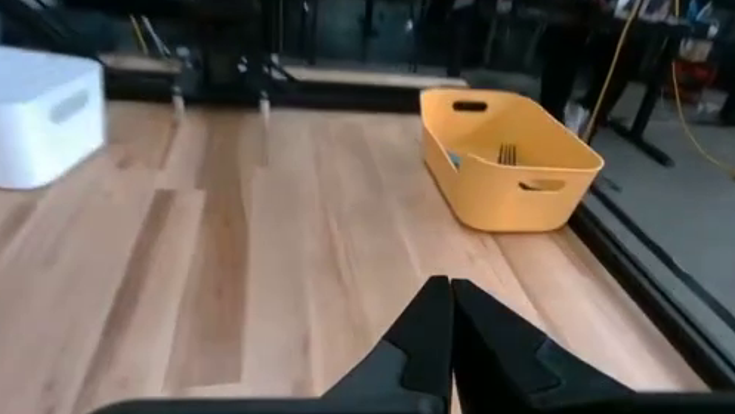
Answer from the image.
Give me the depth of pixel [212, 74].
646 millimetres.
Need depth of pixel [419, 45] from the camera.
3642 millimetres.
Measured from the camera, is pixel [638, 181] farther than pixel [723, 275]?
Yes.
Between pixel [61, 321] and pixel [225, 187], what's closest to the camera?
Pixel [61, 321].
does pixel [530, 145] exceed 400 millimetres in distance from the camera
Yes.
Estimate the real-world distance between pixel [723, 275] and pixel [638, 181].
844 millimetres.
